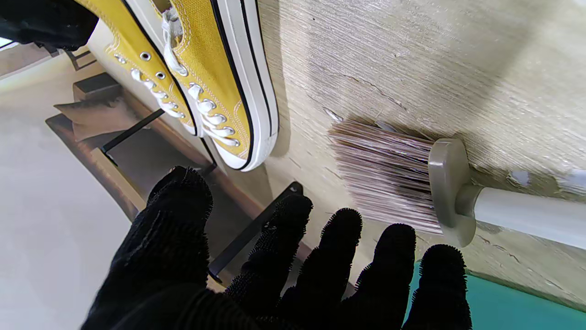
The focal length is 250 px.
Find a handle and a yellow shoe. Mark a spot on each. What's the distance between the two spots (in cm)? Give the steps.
Handle: pixel (548, 218), depth ≈ 10.7 cm
Yellow shoe: pixel (204, 31), depth ≈ 15.9 cm
Difference across the image ≈ 20.0 cm
Depth difference = 15.9 - 10.7 = 5.2 cm
Straight-line distance = √(difference across the image² + depth difference²) = √(20.0² + 5.2²) = 20.7 cm
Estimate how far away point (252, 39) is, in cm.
17.8
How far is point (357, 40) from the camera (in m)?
0.133
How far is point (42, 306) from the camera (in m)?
0.441
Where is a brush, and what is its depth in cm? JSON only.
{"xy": [404, 171], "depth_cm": 15.3}
